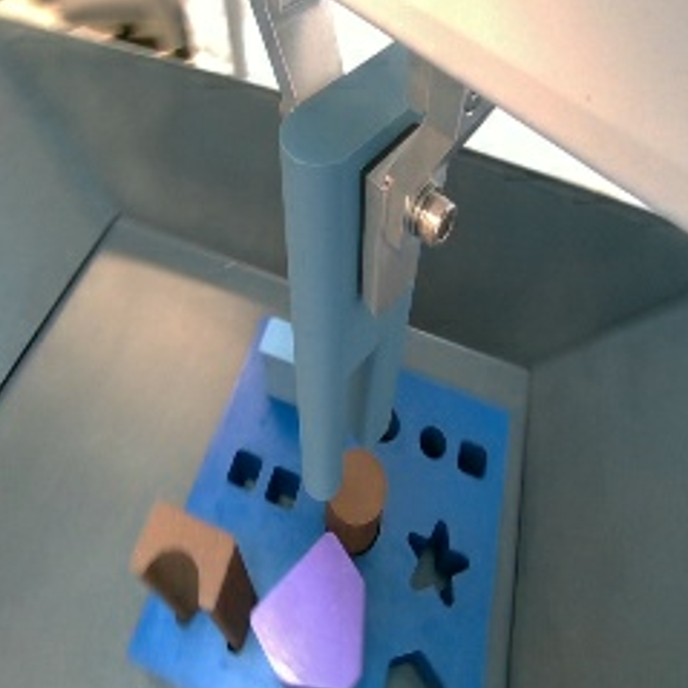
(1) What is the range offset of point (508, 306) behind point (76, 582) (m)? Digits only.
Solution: 0.082
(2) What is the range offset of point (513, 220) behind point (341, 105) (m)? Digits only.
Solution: 0.277
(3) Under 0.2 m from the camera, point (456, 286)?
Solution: No
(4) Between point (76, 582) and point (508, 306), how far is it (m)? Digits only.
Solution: 0.423
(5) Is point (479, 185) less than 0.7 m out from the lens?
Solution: Yes
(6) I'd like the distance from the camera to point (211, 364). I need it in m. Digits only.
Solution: 0.450
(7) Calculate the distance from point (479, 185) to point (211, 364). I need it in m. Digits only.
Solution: 0.284
